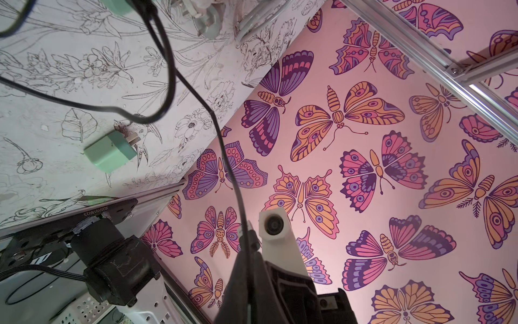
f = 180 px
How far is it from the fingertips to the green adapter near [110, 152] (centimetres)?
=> 23.5 cm.
